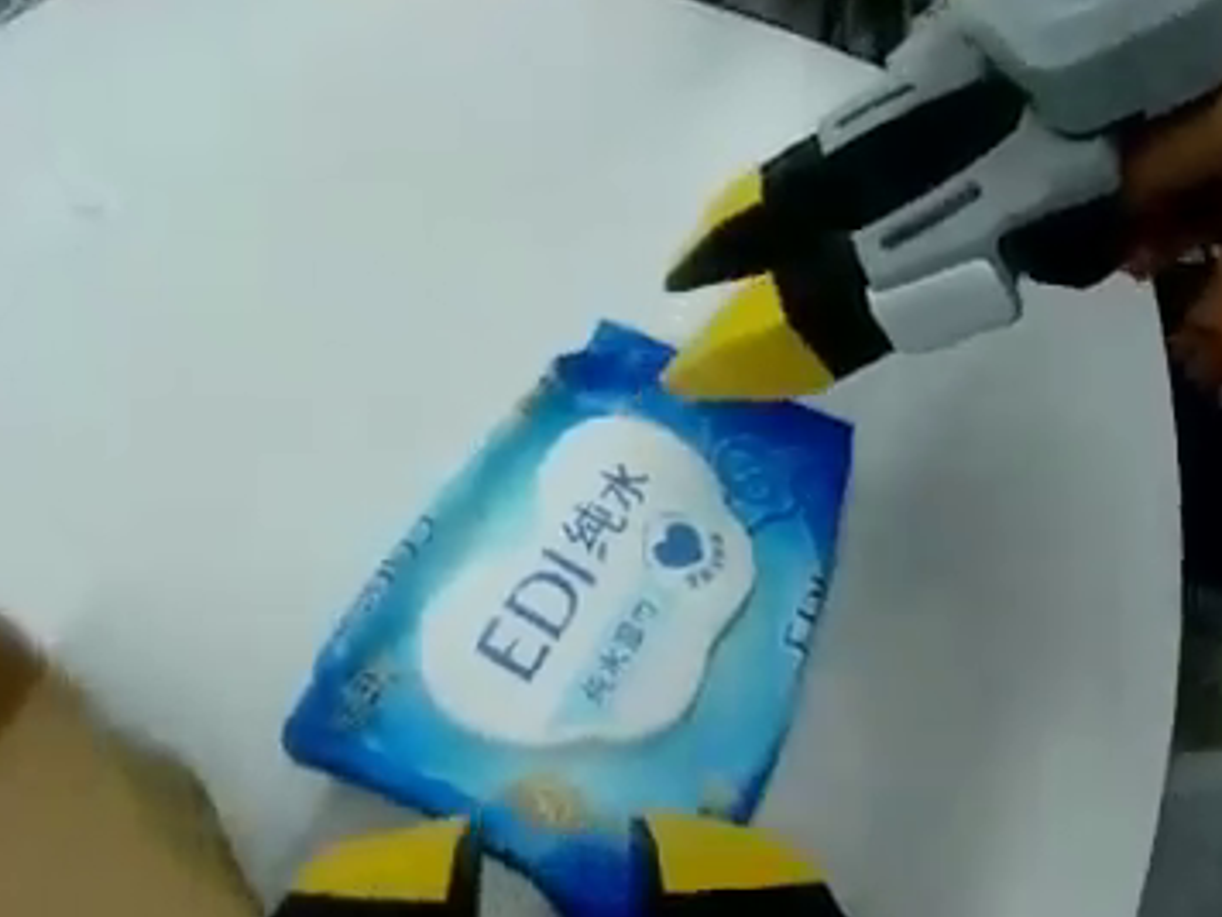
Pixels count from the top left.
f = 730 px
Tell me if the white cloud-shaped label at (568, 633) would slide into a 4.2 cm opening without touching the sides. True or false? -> False.
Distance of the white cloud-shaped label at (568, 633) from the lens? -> 0.190 m.
